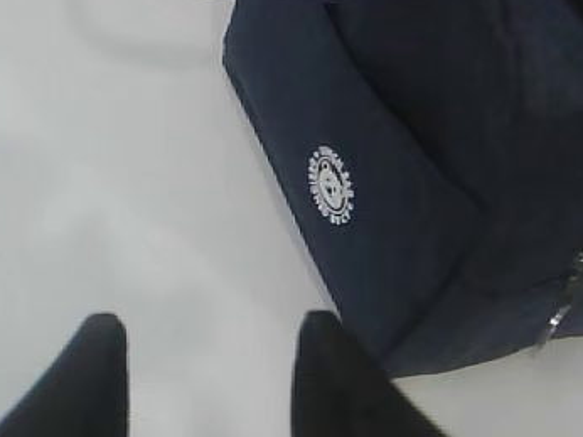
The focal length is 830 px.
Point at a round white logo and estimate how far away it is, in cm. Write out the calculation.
Position in the image: (327, 179)
Opposite edges: (322, 148), (339, 225)
Apparent size = √((339 - 322)² + (225 - 148)²) = 79 px
True size ≈ 3.4 cm
Distance from the camera = focal length · true size / apparent size = 830 · 3.4 / 79 = 35.7 cm
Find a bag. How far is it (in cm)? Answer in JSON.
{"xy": [482, 36], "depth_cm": 26.2}
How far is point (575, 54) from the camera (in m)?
0.258
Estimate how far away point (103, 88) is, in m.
0.464
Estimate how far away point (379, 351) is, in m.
0.352
